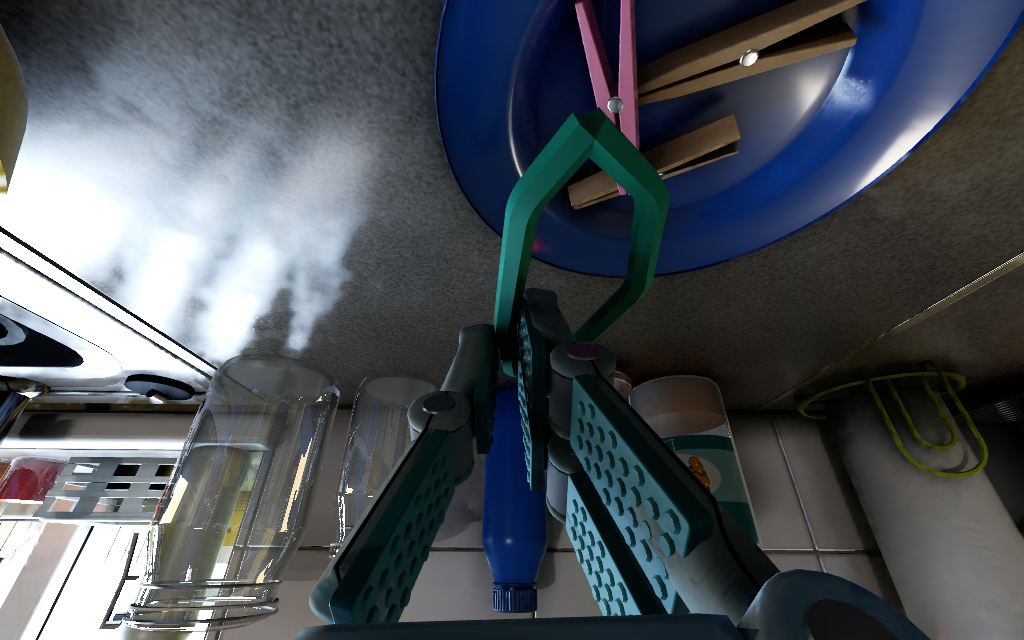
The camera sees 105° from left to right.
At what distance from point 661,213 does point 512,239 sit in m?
0.037

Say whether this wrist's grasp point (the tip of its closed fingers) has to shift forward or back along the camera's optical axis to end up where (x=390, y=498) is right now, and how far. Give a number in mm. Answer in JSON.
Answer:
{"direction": "back", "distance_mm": 61}

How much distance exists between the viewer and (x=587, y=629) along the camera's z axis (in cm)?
3.8

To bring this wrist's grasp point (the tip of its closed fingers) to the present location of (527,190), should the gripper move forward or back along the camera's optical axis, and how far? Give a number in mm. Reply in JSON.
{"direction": "back", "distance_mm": 47}

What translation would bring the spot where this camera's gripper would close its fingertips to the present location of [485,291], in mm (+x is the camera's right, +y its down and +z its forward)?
(-18, -36, 148)

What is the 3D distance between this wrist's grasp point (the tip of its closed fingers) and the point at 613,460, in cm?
6.6

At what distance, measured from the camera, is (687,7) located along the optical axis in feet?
0.424

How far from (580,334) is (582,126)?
0.277 ft

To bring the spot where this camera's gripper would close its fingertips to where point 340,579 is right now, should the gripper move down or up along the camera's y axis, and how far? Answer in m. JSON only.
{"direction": "down", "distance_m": 0.022}

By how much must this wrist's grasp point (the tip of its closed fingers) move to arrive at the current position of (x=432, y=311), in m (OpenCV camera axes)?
(-0.060, -0.023, 0.171)

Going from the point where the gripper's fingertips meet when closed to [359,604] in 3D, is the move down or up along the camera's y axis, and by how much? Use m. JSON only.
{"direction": "down", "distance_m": 0.023}

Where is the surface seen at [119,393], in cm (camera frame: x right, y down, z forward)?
(-45.1, 8.4, 45.1)

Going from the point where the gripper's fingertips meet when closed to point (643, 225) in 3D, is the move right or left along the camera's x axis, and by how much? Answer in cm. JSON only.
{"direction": "right", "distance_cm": 3.4}

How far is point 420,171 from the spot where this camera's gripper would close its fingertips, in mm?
116

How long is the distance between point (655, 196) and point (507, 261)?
0.124 feet

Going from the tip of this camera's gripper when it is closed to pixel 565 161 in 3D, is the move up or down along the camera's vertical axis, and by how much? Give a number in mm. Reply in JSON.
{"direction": "up", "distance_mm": 47}

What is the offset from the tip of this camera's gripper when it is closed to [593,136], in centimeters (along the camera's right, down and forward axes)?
(1.6, -5.1, -5.5)

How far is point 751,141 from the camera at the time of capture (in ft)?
0.560

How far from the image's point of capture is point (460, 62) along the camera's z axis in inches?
5.19

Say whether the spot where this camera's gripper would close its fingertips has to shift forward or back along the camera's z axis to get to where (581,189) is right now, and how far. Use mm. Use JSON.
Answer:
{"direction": "forward", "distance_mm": 55}
